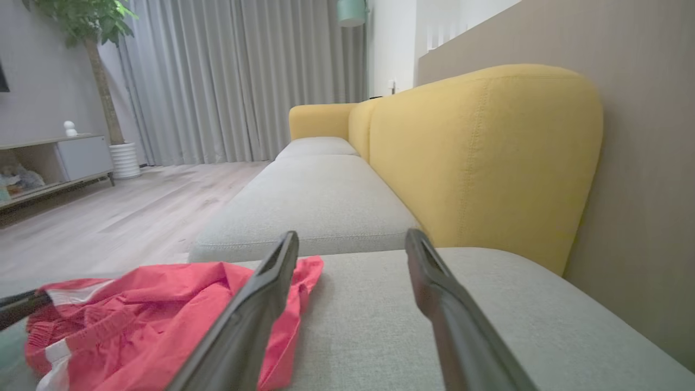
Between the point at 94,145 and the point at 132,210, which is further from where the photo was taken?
the point at 94,145

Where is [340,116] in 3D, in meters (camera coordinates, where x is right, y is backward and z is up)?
(-0.072, -2.655, 1.005)

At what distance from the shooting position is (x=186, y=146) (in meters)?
3.434

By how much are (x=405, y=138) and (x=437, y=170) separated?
27.3 centimetres

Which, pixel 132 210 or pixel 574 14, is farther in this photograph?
pixel 132 210

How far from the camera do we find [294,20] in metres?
3.081

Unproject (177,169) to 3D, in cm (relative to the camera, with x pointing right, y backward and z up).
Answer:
(-205.4, -318.6, 58.2)

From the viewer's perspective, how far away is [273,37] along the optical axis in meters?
3.121

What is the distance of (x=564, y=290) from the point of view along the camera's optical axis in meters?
0.357

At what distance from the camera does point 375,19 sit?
266.3 cm

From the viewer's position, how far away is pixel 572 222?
1.840 ft

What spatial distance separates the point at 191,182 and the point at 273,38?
6.451 feet

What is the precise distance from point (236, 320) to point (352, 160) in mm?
1340

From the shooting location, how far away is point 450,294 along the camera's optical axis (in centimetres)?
7.5

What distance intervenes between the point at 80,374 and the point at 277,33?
3.757 m

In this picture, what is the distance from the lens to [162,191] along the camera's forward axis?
7.411ft

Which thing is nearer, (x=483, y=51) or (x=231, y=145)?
(x=483, y=51)

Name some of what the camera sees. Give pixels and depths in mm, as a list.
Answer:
- yellow backrest [477, 157]: 510 mm
- potted plant [102, 82]: 2557 mm
- cabinet [60, 162]: 1984 mm
- garment [151, 304]: 283 mm
